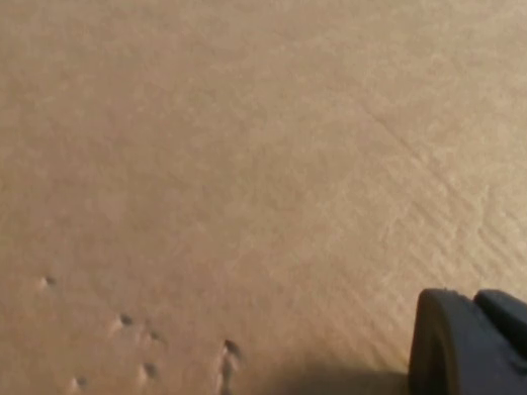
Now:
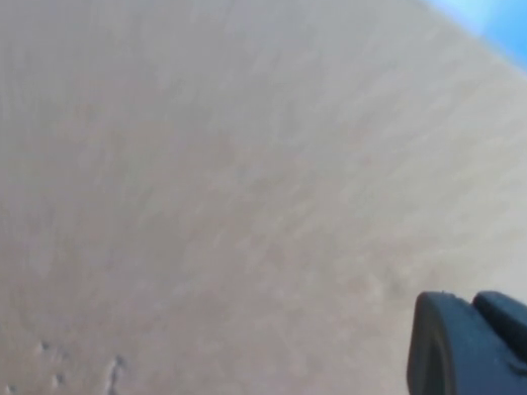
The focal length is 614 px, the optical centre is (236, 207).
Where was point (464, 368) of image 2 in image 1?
on the gripper
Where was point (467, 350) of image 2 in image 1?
on the gripper
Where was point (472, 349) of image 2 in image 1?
on the gripper
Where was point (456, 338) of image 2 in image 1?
on the gripper
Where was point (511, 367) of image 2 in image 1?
on the gripper
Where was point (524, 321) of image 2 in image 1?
on the gripper
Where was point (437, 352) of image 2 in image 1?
on the gripper
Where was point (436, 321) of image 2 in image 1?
on the gripper
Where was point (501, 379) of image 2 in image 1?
on the gripper
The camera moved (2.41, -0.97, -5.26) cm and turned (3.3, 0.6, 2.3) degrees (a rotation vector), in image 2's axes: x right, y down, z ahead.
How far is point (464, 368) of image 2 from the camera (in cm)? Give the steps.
Match in image 1: it moves with the camera, so can't triangulate
Estimated depth ~ 8.7 cm
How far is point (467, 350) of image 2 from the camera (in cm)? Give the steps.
Match in image 1: it moves with the camera, so can't triangulate
Estimated depth ~ 9.2 cm
